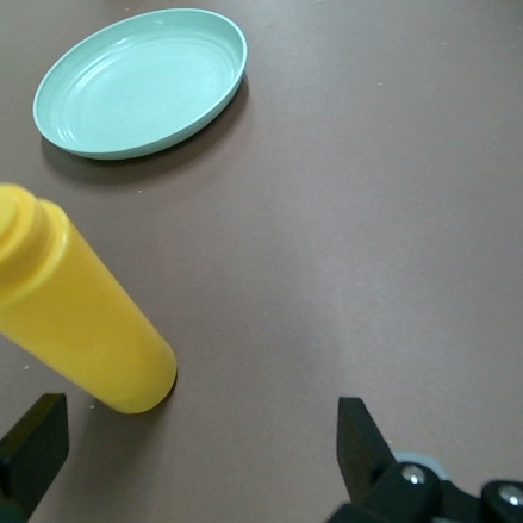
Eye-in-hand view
To be level with the plate at (143, 82), the gripper must still advance 289 mm.
With respect to the fingers, the plate at (143, 82) is located on the left.
Horizontally, the yellow squeeze bottle is offset from the gripper to the left.
Relative to where the jaws point in the wrist view, the yellow squeeze bottle is 53 mm up.
In the gripper frame, the vertical correction needed to align with the plate at (143, 82) is 174 mm up.
